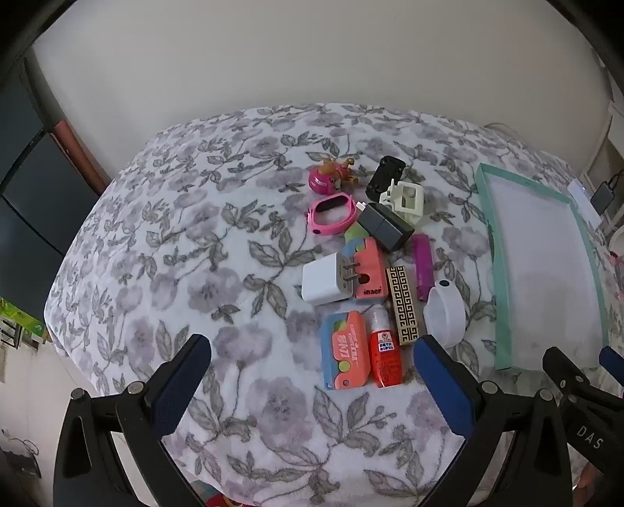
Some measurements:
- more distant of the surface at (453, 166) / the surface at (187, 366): surface at (453, 166)
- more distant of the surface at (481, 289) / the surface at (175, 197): surface at (175, 197)
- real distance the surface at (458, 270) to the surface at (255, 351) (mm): 237
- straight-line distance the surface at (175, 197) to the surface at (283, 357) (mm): 344
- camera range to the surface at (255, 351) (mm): 227
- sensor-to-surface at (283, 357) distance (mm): 221
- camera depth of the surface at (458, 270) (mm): 236
